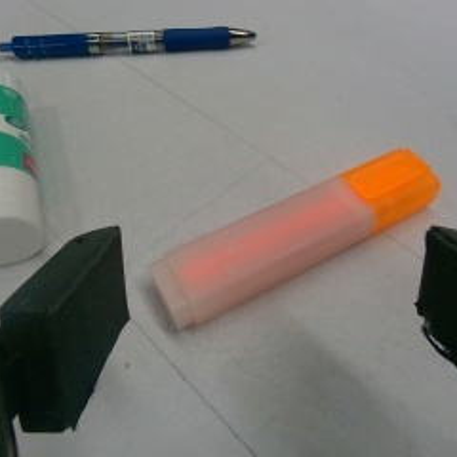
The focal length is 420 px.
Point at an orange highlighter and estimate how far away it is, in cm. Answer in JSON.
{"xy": [214, 271], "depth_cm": 13.6}
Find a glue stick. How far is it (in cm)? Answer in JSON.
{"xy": [4, 233], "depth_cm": 14.0}
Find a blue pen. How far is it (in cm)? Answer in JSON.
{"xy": [170, 40], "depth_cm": 23.9}
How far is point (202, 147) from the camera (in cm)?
19.4
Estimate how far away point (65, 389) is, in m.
0.067
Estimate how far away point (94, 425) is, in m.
0.120
